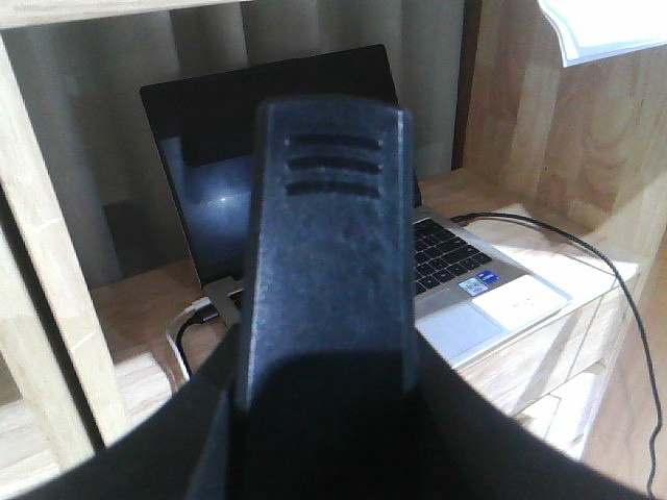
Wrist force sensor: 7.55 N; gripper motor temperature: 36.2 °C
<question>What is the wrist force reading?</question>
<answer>The wrist force sensor reads 7.55 N.</answer>
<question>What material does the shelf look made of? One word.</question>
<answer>Wood</answer>
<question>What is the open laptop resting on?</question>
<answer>The open laptop is resting on a wooden shelf.</answer>
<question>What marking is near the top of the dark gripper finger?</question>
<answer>Three dark horizontal slots</answer>
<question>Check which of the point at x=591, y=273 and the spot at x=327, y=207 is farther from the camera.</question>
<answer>point at x=591, y=273</answer>
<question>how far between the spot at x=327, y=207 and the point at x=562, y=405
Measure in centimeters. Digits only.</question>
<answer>69.8</answer>
